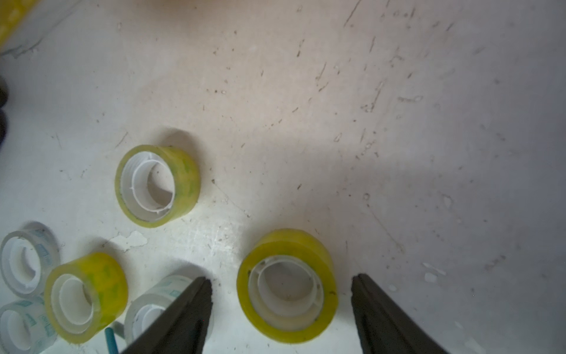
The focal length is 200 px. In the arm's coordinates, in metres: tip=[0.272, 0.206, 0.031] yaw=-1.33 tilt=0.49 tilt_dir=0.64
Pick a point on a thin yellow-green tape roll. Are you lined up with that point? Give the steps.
Thin yellow-green tape roll: pixel (286, 283)
Where the gripper would land: (287, 268)
Offset right in the image ≈ -0.001 m
Offset up in the image ≈ -0.008 m
Image right, in the arm's axes = (cos(yaw), sin(yaw)) = (cos(-1.33), sin(-1.33)) = (0.238, -0.971)
Image up, in the arm's axes = (-sin(yaw), cos(yaw)) = (0.971, 0.238)
Move = offset right · image right + offset up · image up = -0.001 · (0.238, -0.971) + (-0.008) · (0.971, 0.238) = (-0.008, -0.001) m
Goal = tip + move = (0.272, 0.206) + (-0.008, -0.001) = (0.264, 0.205) m
Length of the move = √((-0.008)² + (-0.001)²) = 0.008 m
Lined up (within 0.02 m)? 0.008 < 0.02, so yes
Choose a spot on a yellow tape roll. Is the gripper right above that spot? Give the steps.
Yellow tape roll: pixel (87, 285)
Where the gripper would land: (287, 268)
Offset right in the image ≈ -0.121 m
Offset up in the image ≈ -0.015 m
Image right, in the arm's axes = (cos(yaw), sin(yaw)) = (cos(-1.33), sin(-1.33)) = (0.238, -0.971)
Image up, in the arm's axes = (-sin(yaw), cos(yaw)) = (0.971, 0.238)
Move = offset right · image right + offset up · image up = -0.121 · (0.238, -0.971) + (-0.015) · (0.971, 0.238) = (-0.043, 0.114) m
Goal = tip + move = (0.272, 0.206) + (-0.043, 0.114) = (0.229, 0.320) m
Length of the move = √((-0.043)² + 0.114²) = 0.122 m
Lined up (within 0.02 m)? 0.122 ≥ 0.02, so no
